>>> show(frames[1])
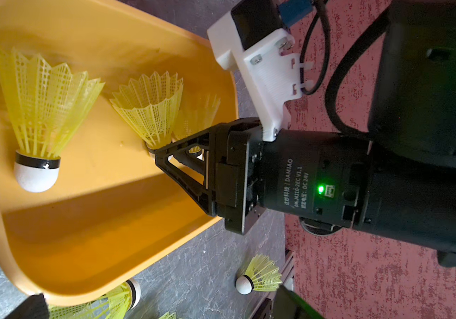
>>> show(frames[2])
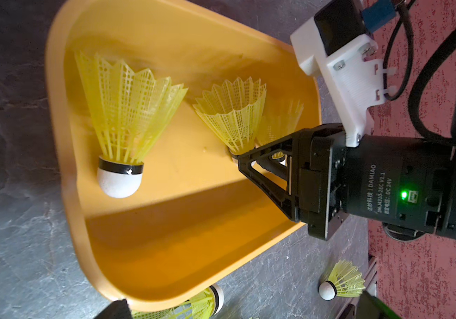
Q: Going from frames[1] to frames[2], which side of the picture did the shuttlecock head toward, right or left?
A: right
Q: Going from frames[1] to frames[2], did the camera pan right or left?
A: left
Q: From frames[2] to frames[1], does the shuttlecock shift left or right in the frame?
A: left
